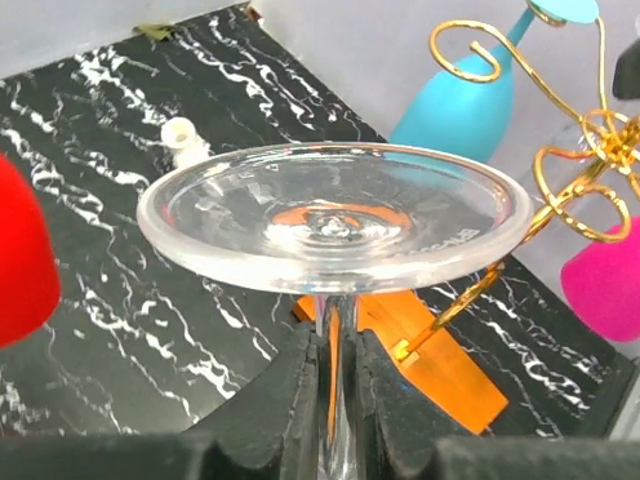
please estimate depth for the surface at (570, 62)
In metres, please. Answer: 0.575 m.
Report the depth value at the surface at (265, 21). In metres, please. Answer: 0.826 m.
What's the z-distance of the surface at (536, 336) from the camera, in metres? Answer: 0.649 m.
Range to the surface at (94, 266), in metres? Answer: 0.526 m.
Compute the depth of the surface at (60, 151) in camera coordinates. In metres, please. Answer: 0.586 m.
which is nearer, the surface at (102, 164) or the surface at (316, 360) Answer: The surface at (316, 360).
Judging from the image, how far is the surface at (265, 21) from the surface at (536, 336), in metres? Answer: 0.573 m.
